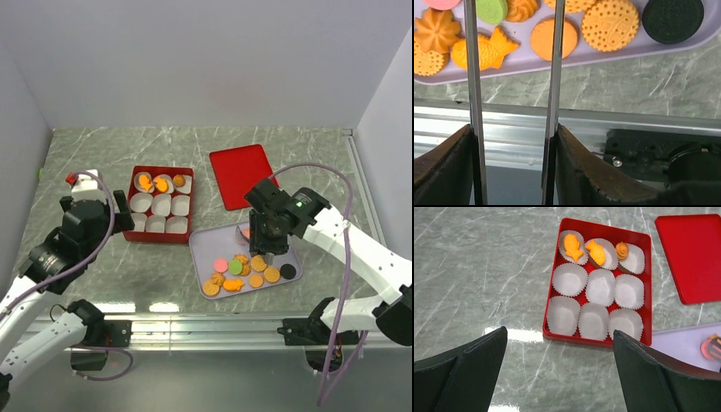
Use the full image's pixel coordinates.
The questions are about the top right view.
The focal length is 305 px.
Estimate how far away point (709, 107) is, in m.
0.31
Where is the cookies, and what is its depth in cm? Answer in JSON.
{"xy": [610, 22], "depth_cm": 25.5}
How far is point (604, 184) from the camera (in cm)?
7.8
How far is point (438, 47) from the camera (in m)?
0.28
